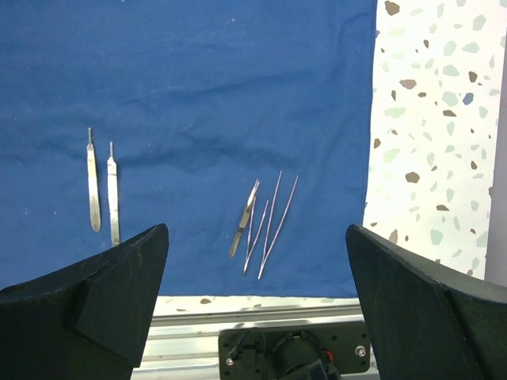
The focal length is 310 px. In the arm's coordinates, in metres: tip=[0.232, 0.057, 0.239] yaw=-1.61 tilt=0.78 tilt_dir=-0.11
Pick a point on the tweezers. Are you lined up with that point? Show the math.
Tweezers: pixel (247, 211)
Spot straight below the gripper: (246, 192)
Error right in the picture: about 0.001 m
Error up in the picture: about -0.023 m
Picture right, in the arm's axes = (cos(yaw), sin(yaw)) = (cos(-1.61), sin(-1.61)) = (-0.039, -0.999)
Picture up, in the arm's axes = (-sin(yaw), cos(yaw)) = (0.999, -0.039)
Move = error right * picture right + error up * picture up = 0.001 * (-0.039, -0.999) + (-0.023) * (0.999, -0.039) = (-0.023, 0.000) m
New position = tip + move = (0.232, 0.057) + (-0.023, 0.000) = (0.209, 0.057) m
Distance to move = sqrt((-0.023)^2 + 0.000^2) = 0.023 m
Lined up (within 0.02 m)? 0.023 >= 0.02, so no
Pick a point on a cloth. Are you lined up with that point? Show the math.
Cloth: pixel (214, 95)
Spot straight below the gripper: (246, 192)
Error right in the picture: about -0.036 m
Error up in the picture: about 0.111 m
Picture right, in the arm's axes = (cos(yaw), sin(yaw)) = (cos(-1.61), sin(-1.61)) = (-0.039, -0.999)
Picture up, in the arm's axes = (-sin(yaw), cos(yaw)) = (0.999, -0.039)
Move = error right * picture right + error up * picture up = -0.036 * (-0.039, -0.999) + 0.111 * (0.999, -0.039) = (0.112, 0.032) m
New position = tip + move = (0.232, 0.057) + (0.112, 0.032) = (0.344, 0.089) m
Distance to move = sqrt(0.112^2 + 0.032^2) = 0.116 m
Lined up (within 0.02 m)? 0.116 >= 0.02, so no
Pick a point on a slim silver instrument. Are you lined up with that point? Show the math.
Slim silver instrument: pixel (90, 152)
Spot straight below the gripper: (246, 192)
Error right in the picture: about -0.175 m
Error up in the picture: about 0.047 m
Picture right, in the arm's axes = (cos(yaw), sin(yaw)) = (cos(-1.61), sin(-1.61)) = (-0.039, -0.999)
Picture up, in the arm's axes = (-sin(yaw), cos(yaw)) = (0.999, -0.039)
Move = error right * picture right + error up * picture up = -0.175 * (-0.039, -0.999) + 0.047 * (0.999, -0.039) = (0.054, 0.173) m
New position = tip + move = (0.232, 0.057) + (0.054, 0.173) = (0.286, 0.230) m
Distance to move = sqrt(0.054^2 + 0.173^2) = 0.181 m
Lined up (within 0.02 m)? 0.181 >= 0.02, so no
